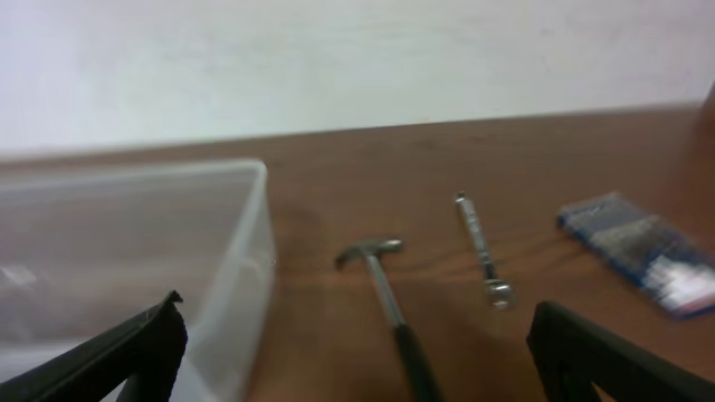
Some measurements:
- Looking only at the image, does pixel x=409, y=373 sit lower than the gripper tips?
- Yes.
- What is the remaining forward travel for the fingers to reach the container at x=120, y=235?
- Roughly 9.2 in.
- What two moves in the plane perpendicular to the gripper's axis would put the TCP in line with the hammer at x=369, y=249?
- 0.5 in right, 4.8 in down.
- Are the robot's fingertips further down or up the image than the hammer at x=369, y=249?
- Down.
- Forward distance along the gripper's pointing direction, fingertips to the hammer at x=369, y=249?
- Roughly 9.2 in.
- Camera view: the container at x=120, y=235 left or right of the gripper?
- Left.
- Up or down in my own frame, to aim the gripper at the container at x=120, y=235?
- Down.
